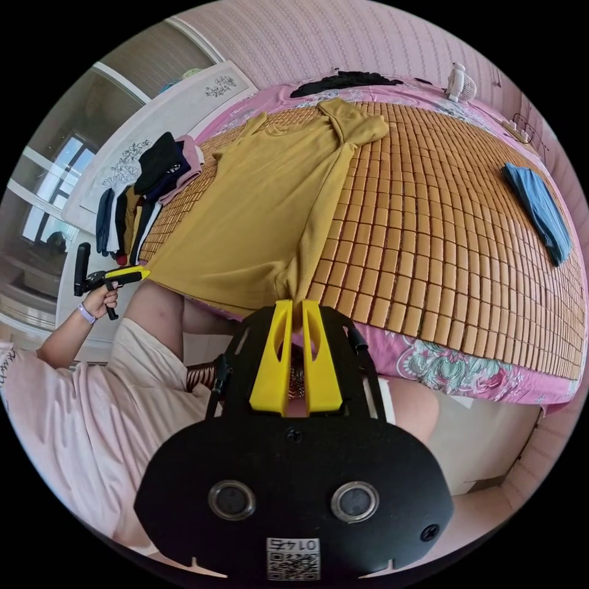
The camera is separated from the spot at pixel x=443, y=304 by 198 millimeters.
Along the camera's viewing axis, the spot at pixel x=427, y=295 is 210 millimeters out.
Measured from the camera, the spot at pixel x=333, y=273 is 267 millimeters away.
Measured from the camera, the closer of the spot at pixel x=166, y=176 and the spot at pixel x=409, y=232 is the spot at pixel x=409, y=232.
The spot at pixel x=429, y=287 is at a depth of 210 millimeters.
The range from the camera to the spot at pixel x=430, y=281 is 211 millimeters.
